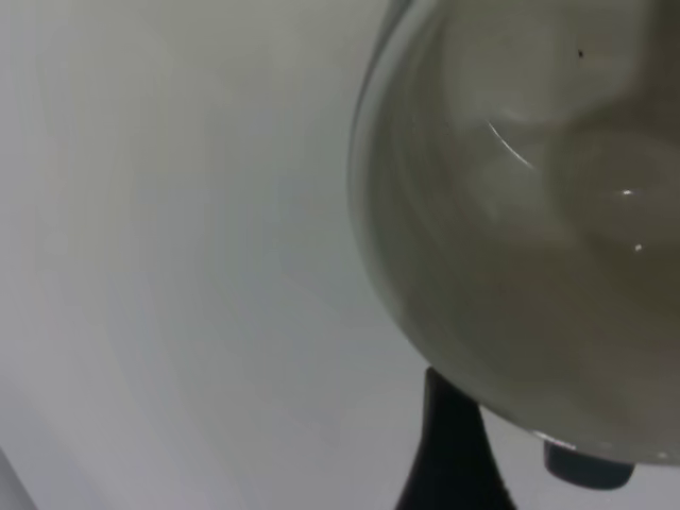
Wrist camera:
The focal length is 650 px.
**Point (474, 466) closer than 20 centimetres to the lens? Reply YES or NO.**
YES.

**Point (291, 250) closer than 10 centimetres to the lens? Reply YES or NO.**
NO.

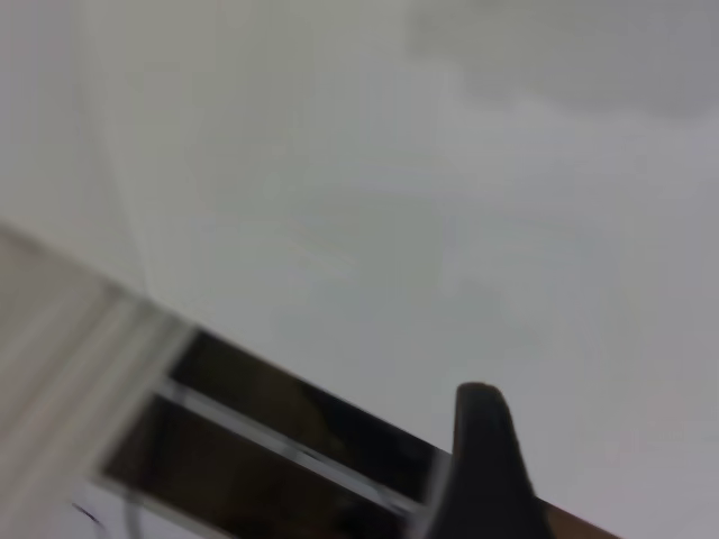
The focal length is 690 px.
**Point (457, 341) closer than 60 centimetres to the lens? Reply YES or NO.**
YES.

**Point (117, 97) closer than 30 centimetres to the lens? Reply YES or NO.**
NO.

